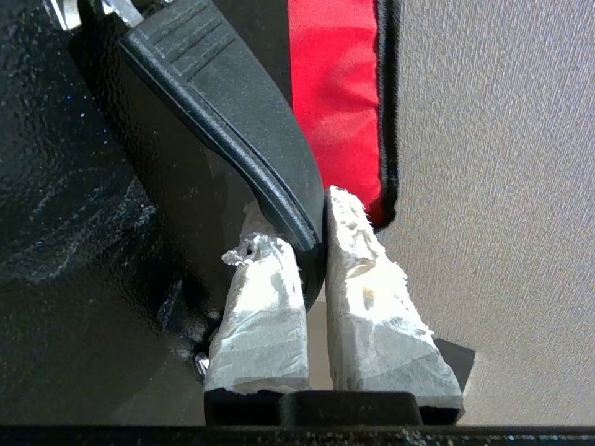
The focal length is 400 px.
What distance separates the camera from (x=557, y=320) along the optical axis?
293 mm

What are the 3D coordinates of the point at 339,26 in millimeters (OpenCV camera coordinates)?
(23, -109, 224)

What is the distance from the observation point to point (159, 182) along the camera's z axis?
123mm

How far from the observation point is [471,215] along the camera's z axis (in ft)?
0.880

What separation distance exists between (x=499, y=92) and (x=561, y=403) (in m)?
0.275

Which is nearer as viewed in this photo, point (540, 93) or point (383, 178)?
point (540, 93)

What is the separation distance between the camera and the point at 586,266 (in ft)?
0.855

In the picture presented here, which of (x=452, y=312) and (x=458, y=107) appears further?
(x=452, y=312)

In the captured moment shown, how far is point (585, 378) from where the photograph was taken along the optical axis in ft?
1.036

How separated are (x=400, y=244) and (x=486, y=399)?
18.9 centimetres

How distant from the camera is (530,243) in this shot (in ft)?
0.869

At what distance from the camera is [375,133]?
0.257m

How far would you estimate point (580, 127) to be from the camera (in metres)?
0.215

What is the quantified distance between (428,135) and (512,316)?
158 millimetres

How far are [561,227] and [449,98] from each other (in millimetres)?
106

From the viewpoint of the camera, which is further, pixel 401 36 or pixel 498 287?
pixel 498 287

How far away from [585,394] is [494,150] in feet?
0.750

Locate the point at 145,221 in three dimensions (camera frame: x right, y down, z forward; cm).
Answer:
(-4.7, 0.0, 12.0)

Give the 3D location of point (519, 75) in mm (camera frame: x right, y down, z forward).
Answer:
(113, -75, 211)

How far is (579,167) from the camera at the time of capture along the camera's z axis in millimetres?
227

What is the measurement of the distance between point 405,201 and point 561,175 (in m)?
0.089
